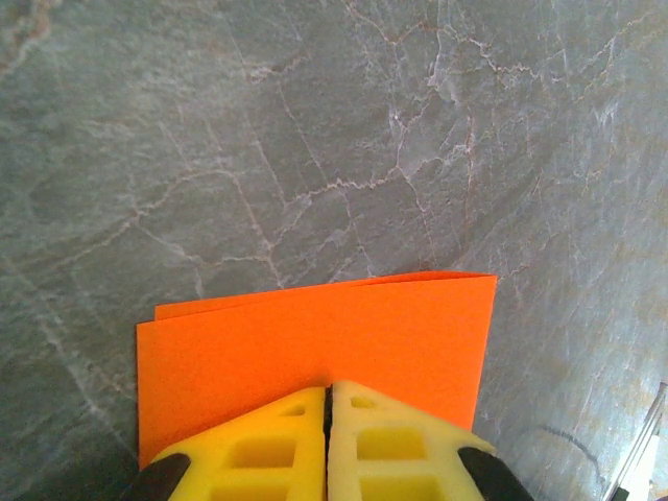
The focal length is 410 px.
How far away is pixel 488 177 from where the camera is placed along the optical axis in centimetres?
12.8

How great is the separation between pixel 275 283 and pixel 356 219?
24mm

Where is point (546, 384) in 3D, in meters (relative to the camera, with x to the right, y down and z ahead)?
(0.109, 0.066, 0.203)

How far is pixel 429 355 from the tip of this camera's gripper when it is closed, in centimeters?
2.9

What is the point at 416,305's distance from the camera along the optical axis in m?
0.101

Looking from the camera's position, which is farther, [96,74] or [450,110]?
[450,110]

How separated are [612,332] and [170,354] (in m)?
0.313

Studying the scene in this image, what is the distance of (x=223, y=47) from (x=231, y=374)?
55 millimetres

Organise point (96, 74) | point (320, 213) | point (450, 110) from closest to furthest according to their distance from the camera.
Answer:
point (96, 74) → point (320, 213) → point (450, 110)

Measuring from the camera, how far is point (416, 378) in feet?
0.347

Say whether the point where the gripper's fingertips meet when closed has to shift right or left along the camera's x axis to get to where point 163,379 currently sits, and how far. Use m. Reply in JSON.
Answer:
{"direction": "left", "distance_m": 0.028}

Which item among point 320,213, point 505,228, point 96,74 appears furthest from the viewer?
point 505,228

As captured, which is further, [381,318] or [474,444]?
[381,318]

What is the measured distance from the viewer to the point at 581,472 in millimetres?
295

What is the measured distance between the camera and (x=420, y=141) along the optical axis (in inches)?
4.01

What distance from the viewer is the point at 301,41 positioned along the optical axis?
0.074m

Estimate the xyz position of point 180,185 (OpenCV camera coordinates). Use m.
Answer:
(-0.023, -0.010, 0.064)

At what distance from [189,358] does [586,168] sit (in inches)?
7.66

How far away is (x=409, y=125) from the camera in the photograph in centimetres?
9.8

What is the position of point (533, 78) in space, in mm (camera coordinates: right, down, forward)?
(69, -59, 138)

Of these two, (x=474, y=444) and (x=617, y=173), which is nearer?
(x=474, y=444)

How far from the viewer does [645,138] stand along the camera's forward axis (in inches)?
9.93

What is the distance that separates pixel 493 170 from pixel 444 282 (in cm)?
4.7

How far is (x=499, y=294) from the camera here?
0.148m

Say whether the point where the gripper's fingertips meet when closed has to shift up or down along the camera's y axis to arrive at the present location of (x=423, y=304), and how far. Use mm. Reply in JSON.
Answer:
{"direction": "up", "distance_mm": 22}

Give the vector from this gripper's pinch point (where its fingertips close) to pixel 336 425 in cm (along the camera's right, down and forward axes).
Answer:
(0.0, -0.5, -2.3)

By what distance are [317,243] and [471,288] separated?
0.051 meters
